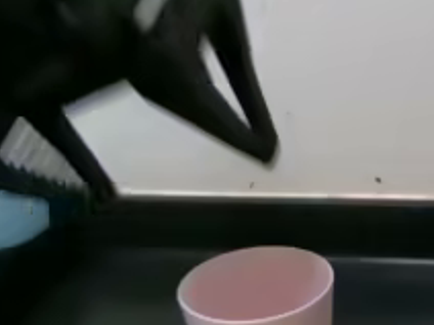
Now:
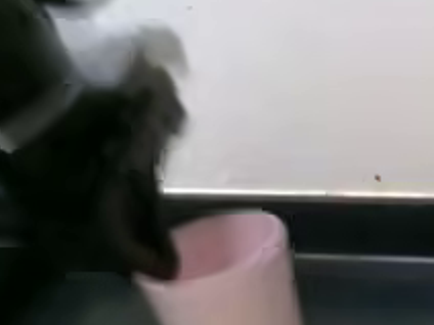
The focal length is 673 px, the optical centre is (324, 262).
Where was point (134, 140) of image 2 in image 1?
moved
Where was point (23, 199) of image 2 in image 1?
moved
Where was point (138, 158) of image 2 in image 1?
moved
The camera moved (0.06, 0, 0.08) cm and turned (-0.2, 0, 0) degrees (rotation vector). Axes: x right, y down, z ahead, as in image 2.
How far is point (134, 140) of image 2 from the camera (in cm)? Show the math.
In image 1: it moved, so can't triangulate
Estimated depth ≈ 27.0 cm
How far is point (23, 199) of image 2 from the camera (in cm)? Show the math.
In image 1: it moved, so can't triangulate
Estimated depth ≈ 26.1 cm
